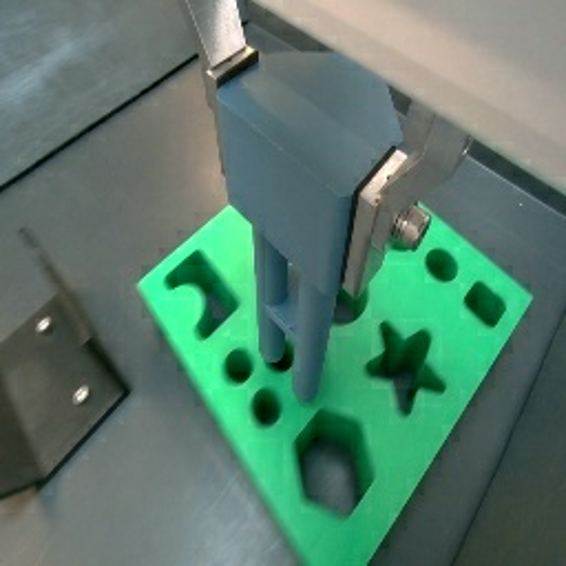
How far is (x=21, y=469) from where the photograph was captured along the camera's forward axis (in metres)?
0.259

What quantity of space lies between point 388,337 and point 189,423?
170mm

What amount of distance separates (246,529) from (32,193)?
1.273 ft

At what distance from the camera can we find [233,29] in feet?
0.440

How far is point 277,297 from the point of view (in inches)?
7.61

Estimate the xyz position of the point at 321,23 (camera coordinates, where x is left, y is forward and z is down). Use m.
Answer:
(-0.011, 0.081, -0.046)

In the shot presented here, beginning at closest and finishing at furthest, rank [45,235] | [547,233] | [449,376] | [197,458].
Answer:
[449,376] < [197,458] < [547,233] < [45,235]

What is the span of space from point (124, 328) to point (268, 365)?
6.25 inches

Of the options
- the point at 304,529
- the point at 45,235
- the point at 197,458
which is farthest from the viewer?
the point at 45,235

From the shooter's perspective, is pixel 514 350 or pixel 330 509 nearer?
pixel 330 509

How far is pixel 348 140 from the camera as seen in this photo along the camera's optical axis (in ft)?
0.397

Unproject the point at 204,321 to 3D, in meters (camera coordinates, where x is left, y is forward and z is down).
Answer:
(0.059, 0.282, 0.024)

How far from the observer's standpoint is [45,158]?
0.439m

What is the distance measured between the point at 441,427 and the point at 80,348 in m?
0.304

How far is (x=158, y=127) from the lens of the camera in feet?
1.520

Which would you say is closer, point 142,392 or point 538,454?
point 538,454

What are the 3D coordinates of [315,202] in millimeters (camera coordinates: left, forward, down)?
(-13, 119, -21)

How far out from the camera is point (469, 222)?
36.9 centimetres

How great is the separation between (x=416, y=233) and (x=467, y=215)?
0.311 metres

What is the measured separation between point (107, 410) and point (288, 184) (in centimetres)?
24.4

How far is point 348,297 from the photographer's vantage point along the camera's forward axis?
321mm

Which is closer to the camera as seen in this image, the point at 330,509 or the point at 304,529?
the point at 304,529

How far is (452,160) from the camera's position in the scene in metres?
0.089
